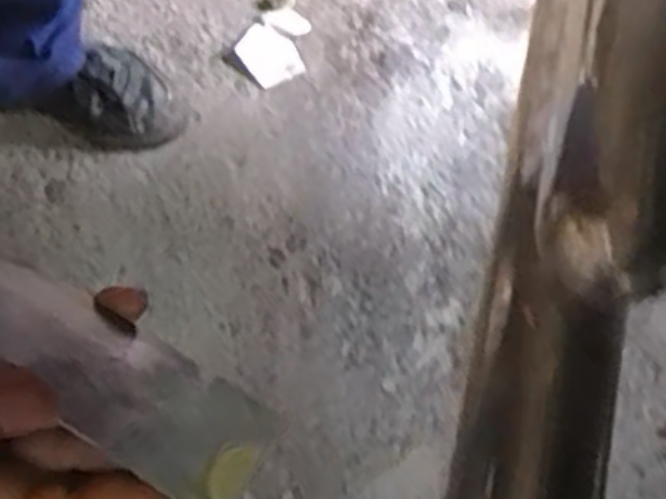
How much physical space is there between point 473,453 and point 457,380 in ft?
1.513

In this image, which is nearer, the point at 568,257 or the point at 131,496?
the point at 131,496

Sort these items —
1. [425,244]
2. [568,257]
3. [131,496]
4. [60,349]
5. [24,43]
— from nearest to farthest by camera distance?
1. [131,496]
2. [60,349]
3. [568,257]
4. [24,43]
5. [425,244]

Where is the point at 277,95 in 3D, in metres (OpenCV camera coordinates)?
(-0.061, -0.168, 1.027)

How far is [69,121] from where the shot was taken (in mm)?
994

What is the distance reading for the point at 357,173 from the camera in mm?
1004

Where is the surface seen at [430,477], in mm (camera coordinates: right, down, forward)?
(91, 216, 900)

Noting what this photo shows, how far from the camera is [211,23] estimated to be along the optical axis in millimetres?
1053

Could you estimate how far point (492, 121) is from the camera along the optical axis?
1054 millimetres

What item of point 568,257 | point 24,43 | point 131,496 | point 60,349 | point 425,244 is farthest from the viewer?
point 425,244

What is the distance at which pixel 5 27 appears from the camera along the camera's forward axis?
82.9 cm

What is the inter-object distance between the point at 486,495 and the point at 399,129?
619 mm

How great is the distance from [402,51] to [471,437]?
66.1cm

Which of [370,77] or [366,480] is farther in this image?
[370,77]

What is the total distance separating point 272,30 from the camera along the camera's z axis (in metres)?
1.053

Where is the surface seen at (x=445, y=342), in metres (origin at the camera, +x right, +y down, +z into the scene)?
(0.111, 0.093, 0.953)

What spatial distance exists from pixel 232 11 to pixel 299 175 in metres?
0.217

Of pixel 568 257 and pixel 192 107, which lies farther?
pixel 192 107

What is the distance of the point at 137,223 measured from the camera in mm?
957

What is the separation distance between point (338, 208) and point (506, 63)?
26.7 cm

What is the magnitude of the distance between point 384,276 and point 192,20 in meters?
0.365

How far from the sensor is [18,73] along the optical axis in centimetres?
88.8

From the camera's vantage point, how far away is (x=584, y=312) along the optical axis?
0.503 metres
